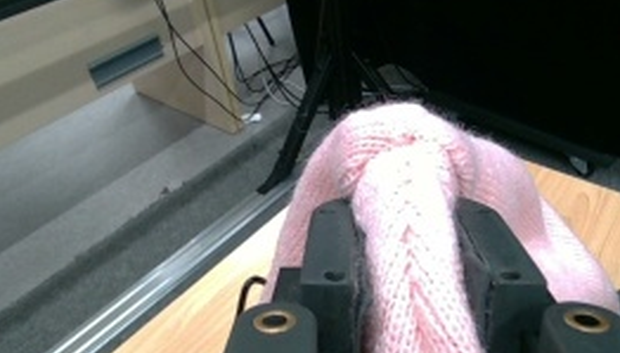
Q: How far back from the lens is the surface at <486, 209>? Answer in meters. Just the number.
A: 0.101
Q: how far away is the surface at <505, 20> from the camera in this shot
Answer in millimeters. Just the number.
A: 1236
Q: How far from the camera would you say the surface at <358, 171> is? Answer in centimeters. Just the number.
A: 11.2
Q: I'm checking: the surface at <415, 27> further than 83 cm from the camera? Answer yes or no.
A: yes
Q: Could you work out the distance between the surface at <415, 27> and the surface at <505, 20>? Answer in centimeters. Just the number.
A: 28.1
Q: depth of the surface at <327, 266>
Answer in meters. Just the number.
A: 0.082
